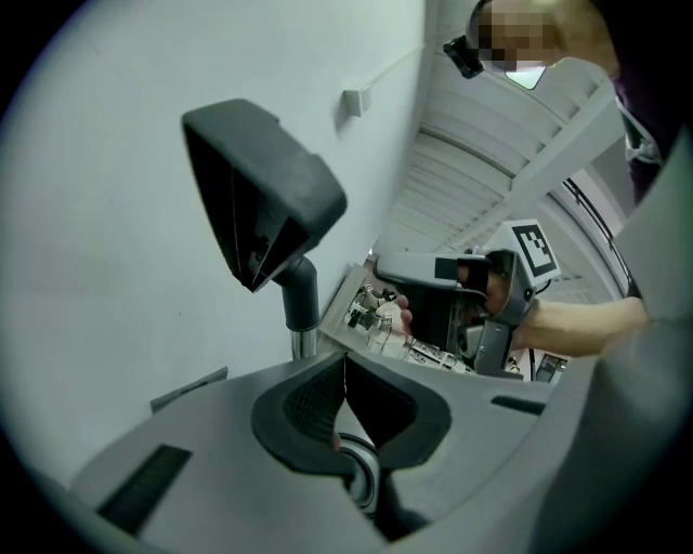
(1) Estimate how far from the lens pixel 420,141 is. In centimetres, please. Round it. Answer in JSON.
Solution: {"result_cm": 127}
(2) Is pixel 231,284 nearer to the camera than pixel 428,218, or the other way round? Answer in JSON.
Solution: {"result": "pixel 231,284"}
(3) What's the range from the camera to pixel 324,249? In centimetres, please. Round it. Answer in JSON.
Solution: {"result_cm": 74}
